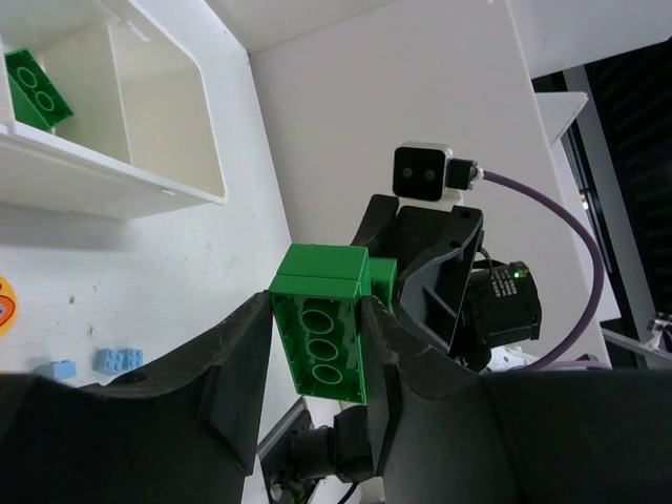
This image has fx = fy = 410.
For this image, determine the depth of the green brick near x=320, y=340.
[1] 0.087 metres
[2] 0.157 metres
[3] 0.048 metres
2
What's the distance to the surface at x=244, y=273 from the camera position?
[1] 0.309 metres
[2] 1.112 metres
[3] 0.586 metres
3
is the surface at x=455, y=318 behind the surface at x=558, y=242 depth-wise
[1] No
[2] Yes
1
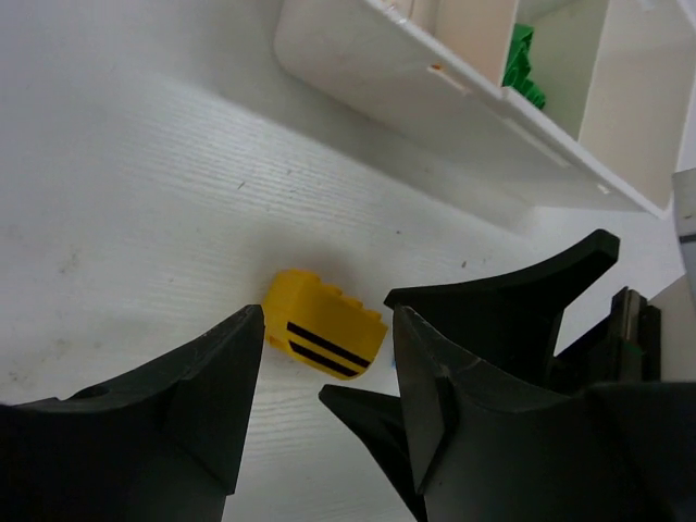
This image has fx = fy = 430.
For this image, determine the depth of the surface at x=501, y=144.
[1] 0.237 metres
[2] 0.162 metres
1
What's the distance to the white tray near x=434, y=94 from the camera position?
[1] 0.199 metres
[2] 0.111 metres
1
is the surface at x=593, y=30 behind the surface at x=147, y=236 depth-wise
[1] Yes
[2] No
1
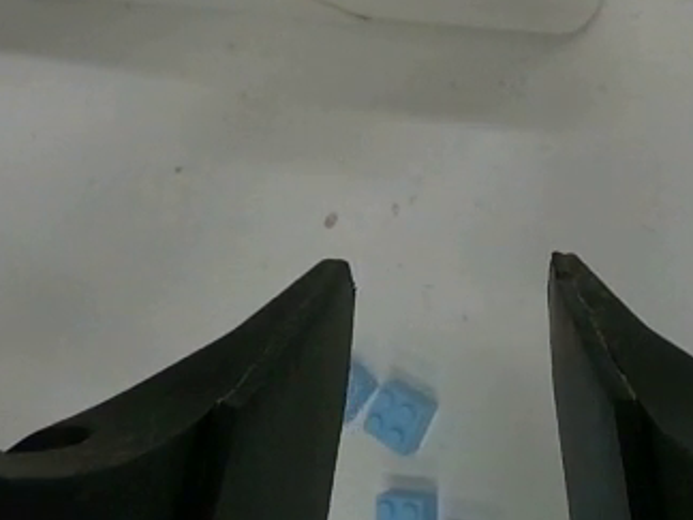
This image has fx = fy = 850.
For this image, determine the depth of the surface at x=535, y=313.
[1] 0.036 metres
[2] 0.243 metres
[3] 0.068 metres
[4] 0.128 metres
2
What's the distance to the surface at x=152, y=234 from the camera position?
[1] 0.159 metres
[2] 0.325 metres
2
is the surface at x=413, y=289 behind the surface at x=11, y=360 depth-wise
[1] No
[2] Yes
1
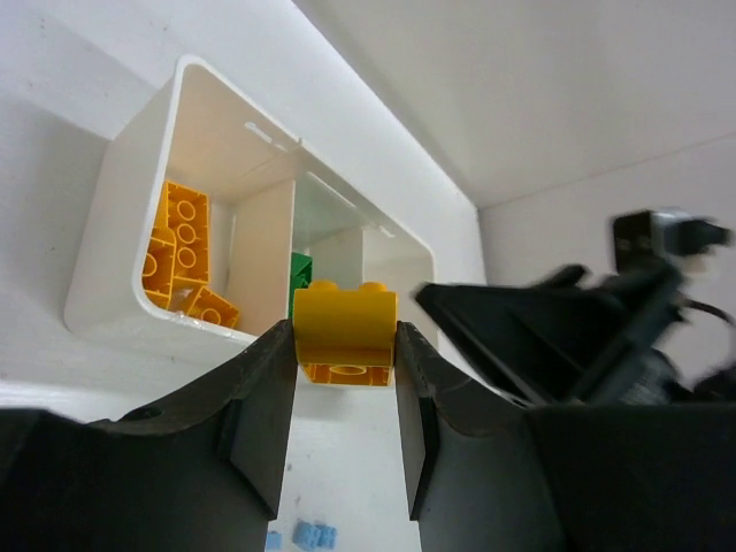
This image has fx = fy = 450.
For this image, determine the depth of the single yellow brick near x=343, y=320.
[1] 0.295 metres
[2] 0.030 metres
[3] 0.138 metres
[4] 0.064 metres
3
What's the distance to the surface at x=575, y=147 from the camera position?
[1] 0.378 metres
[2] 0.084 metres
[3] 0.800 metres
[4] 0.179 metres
3
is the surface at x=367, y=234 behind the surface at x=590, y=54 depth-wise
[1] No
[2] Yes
1
